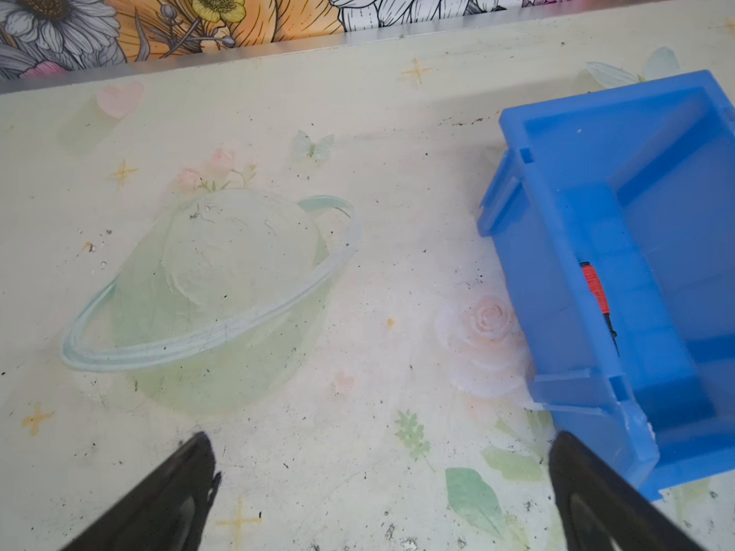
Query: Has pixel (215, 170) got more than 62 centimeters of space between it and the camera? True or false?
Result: False.
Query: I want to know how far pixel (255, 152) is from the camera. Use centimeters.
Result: 36 centimeters.
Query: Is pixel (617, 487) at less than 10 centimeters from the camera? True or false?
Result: True.
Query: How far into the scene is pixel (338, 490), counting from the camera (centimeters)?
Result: 27 centimeters.
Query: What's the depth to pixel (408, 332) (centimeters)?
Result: 30 centimeters.
